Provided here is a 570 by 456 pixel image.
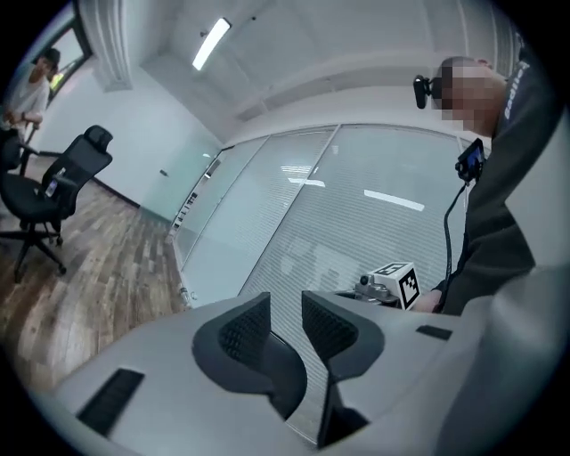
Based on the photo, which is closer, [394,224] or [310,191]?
[394,224]

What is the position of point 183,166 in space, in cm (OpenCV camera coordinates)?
(-251.4, -152.9, 266.8)

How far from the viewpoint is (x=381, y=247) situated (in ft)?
2.141

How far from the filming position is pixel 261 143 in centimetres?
201.8

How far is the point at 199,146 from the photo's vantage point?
9.014 ft

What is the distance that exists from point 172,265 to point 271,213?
5.674ft

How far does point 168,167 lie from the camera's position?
2403mm

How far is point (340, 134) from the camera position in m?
1.204

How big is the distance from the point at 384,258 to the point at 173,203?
4.098 meters

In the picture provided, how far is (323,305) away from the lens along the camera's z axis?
0.091 m

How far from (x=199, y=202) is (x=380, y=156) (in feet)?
8.913

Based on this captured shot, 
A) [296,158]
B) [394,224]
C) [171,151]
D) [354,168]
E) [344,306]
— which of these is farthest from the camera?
[171,151]

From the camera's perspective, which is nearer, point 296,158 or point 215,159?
point 296,158

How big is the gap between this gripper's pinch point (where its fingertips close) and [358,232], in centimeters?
77.4

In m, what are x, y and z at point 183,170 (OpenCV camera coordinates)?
(-2.540, -1.443, 2.683)

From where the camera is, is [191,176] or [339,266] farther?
[191,176]

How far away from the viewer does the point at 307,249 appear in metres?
0.868

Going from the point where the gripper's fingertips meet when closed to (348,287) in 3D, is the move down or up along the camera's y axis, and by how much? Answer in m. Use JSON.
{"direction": "down", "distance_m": 0.265}

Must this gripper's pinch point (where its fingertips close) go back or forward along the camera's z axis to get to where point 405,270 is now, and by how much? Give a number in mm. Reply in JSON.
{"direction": "forward", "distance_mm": 53}

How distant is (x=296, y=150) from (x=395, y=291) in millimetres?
1644

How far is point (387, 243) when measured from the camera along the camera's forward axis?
2.104 feet

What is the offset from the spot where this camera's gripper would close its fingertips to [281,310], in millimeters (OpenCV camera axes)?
(-34, 462, 659)

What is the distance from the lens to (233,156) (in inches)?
94.75

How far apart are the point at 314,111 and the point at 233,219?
2.012 m

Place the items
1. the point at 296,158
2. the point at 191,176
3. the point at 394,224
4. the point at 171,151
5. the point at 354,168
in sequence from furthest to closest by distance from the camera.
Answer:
the point at 191,176
the point at 171,151
the point at 296,158
the point at 354,168
the point at 394,224

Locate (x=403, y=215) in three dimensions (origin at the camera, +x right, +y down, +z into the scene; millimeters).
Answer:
(694, -77, 647)

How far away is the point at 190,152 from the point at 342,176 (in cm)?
359.7
